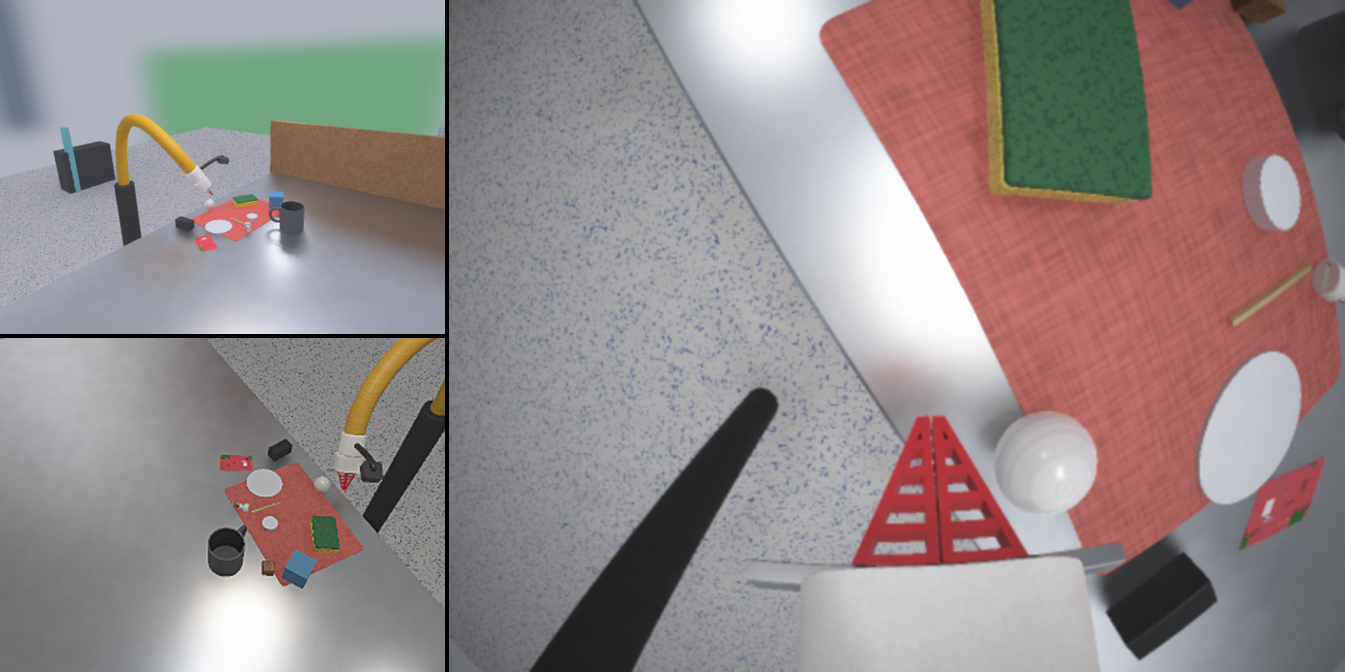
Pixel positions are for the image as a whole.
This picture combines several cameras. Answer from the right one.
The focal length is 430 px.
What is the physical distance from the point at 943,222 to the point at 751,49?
105 millimetres

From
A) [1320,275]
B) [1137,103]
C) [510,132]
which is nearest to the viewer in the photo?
[1137,103]

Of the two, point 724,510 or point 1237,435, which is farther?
point 724,510

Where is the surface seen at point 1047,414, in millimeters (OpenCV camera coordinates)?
(54, 29, 146)

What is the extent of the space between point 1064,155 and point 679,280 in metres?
1.08

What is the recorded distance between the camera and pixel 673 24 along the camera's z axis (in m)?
0.13

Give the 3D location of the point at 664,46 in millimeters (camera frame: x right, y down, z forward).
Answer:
(-98, -122, 132)

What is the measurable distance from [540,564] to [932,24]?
2.14 m

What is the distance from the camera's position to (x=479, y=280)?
0.95 metres

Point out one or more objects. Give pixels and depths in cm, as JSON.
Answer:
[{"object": "cap", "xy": [1270, 193], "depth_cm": 14.0}, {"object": "coaster", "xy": [1247, 427], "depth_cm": 17.2}, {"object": "sponge", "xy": [1065, 100], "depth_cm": 11.9}, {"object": "bolt", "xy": [1330, 280], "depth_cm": 14.8}, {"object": "card", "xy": [1283, 502], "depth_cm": 19.4}, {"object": "block", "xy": [1162, 607], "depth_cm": 17.2}]

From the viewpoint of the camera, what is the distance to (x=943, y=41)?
0.449ft

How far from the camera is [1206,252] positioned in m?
0.16

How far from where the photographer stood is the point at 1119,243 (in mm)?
155

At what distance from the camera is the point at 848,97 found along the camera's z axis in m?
0.14

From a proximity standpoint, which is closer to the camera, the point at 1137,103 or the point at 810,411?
the point at 1137,103

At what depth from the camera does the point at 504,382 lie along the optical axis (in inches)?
40.32

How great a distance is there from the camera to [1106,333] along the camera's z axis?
0.531 feet

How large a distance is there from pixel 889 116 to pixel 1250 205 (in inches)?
6.86
